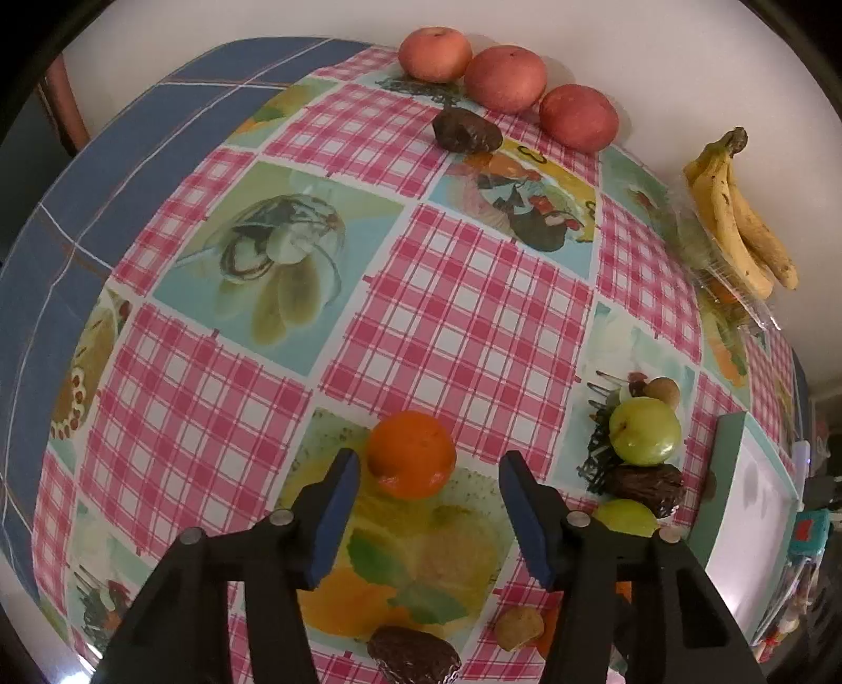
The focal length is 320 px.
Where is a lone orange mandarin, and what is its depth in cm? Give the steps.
Pixel: (412, 453)
Edge pixels: (401, 411), (419, 500)
Size in pixels = √((419 - 401)² + (500 - 411)²) = 91 px
True size ≈ 3.7 cm
Distance from the camera = focal length · true size / size in pixels = 320 · 3.7 / 91 = 13.0 cm
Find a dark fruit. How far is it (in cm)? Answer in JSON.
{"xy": [468, 131], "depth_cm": 16.5}
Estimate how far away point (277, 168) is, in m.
0.166
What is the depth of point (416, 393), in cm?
15.1
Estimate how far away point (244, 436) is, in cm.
13.0
